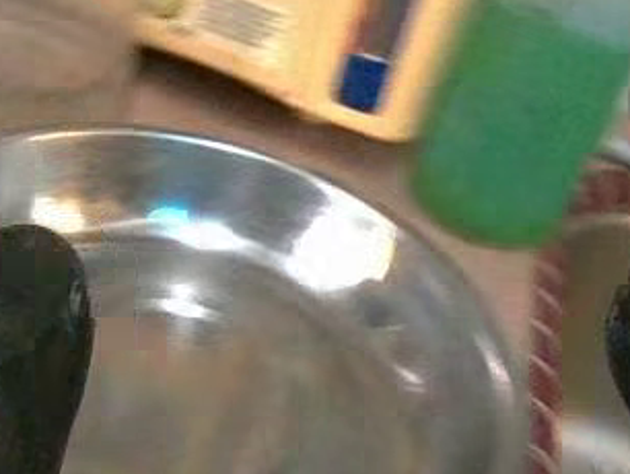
Depth check: is the empty bowl located at (x=176, y=396) in front of pixel (x=56, y=322) from the camera's point of view? Reply YES or NO.

NO

How far back from the lens is pixel (x=213, y=93)?

That's 32.2 cm.

Work out how far pixel (x=561, y=9) is from the camera's viewpoint.

That's 25.3 cm.

Please tell me the depth of pixel (x=293, y=64) as seen from the camera.

Depth: 29.1 cm.

Please determine how far apart the empty bowl located at (x=176, y=396) and pixel (x=213, y=93) are.

Estimated: 15.0 cm.

